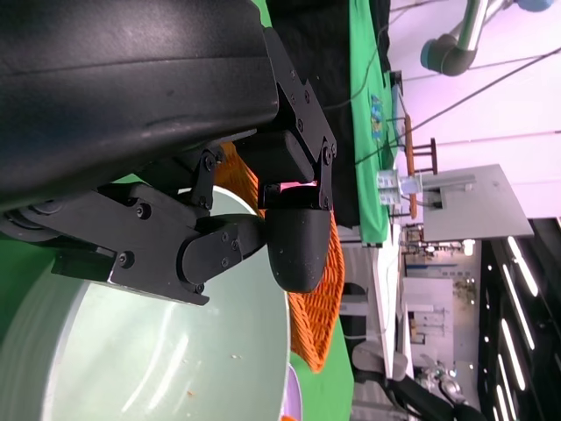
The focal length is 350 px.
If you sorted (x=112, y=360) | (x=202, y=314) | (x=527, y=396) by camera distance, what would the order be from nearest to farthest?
(x=112, y=360) → (x=202, y=314) → (x=527, y=396)

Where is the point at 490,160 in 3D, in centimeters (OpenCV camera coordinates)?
(114.8, -28.8, 190.6)

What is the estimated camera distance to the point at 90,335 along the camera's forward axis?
0.703ft

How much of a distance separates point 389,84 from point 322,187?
1.446 meters

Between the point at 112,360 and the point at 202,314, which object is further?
the point at 202,314

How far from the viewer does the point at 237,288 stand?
29.3cm

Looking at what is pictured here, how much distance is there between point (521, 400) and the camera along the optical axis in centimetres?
506.5

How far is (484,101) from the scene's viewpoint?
5.763 feet

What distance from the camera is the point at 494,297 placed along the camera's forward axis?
5.109 m

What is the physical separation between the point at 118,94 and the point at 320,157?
0.272 ft

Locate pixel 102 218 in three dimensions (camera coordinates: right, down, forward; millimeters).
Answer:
(-39, 2, 73)

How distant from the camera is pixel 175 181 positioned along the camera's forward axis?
0.403 feet

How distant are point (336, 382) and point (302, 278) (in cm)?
71.4

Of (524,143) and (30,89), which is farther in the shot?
(524,143)

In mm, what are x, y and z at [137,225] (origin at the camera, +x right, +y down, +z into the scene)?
(-35, 3, 81)

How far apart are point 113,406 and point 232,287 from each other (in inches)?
4.60

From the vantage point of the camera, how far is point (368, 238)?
102.4 cm

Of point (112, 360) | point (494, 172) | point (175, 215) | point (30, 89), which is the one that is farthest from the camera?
point (494, 172)

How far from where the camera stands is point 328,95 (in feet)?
2.712

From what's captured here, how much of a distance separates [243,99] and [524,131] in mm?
2150

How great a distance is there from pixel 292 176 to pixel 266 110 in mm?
40

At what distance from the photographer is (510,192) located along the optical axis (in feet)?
4.457

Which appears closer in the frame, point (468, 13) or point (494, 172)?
point (468, 13)
